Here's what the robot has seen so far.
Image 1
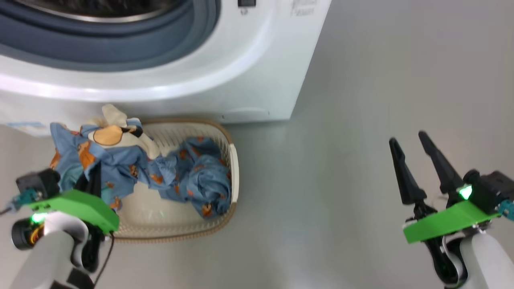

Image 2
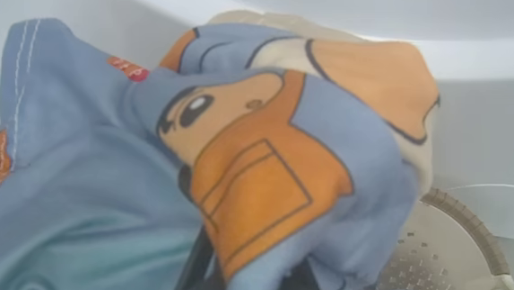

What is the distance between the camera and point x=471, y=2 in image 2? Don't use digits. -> twenty-one centimetres
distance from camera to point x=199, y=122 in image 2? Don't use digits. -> ten centimetres
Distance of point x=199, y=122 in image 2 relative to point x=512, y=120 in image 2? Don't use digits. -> twenty-three centimetres
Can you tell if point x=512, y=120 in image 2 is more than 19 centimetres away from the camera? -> yes
